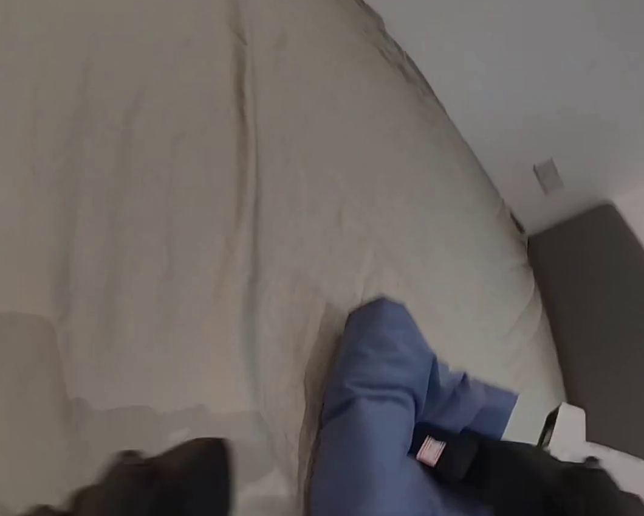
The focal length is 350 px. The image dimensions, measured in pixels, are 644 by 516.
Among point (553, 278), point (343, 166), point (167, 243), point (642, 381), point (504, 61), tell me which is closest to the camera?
point (167, 243)

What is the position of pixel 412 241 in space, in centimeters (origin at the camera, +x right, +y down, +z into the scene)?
(11.4, -2.1, 42.8)

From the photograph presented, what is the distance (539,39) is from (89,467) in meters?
1.568

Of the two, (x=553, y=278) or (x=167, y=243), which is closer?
(x=167, y=243)

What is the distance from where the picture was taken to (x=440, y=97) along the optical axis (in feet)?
4.131

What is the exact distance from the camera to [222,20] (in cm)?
33.4

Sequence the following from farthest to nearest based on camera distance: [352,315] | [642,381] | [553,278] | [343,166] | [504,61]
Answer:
[553,278] > [504,61] > [642,381] > [343,166] > [352,315]

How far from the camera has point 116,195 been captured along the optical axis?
17.6 cm

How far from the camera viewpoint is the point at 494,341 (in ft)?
1.678

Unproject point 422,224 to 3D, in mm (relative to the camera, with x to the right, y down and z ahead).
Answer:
(144, -49, 485)

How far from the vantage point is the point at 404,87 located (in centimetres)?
83.5

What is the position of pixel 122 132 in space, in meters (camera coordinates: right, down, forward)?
(-0.129, -0.081, 0.192)

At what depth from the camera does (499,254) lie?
2.655 feet

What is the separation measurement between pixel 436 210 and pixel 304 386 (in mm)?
438

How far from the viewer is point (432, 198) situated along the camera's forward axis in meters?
0.575

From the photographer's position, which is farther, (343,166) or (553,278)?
(553,278)

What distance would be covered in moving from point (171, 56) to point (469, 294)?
0.505m

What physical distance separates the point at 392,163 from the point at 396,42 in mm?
961

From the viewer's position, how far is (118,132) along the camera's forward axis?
19.0 cm

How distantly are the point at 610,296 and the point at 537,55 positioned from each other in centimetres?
97.4

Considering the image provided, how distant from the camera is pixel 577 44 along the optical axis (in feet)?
3.051

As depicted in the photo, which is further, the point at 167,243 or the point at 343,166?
the point at 343,166

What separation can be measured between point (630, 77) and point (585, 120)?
0.299 metres
